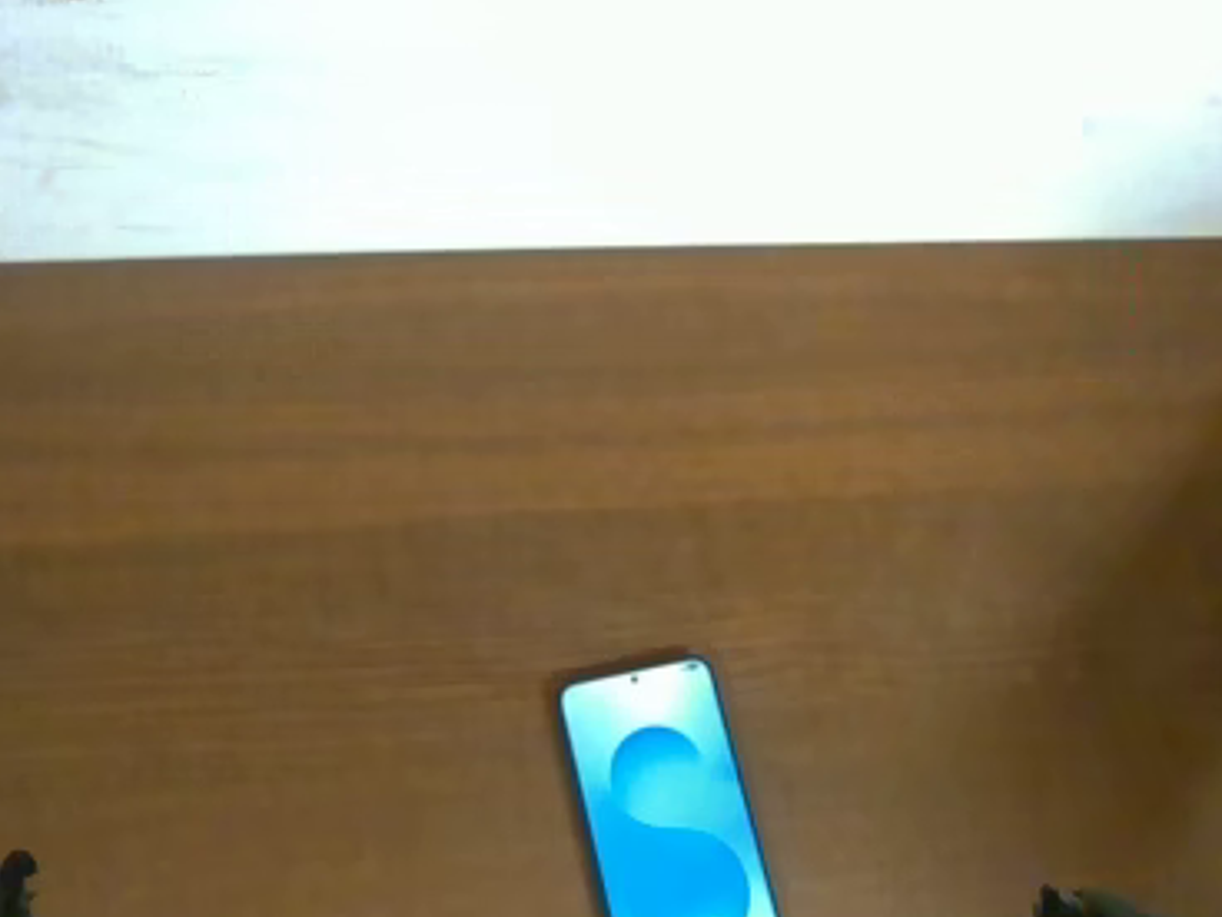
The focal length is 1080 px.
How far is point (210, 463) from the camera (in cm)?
52.0
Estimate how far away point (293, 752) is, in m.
0.484
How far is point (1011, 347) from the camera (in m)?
0.600
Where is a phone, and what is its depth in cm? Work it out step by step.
Location: (672, 835)
Opposite edges: (594, 865), (752, 827)
Size in the image = sqrt((752 - 594)^2 + (865 - 827)^2) = 163 px
Real size: about 7.5 cm
Distance from the camera = focal length * real size / size in the image = 1080 * 7.5 / 163 = 49.7 cm
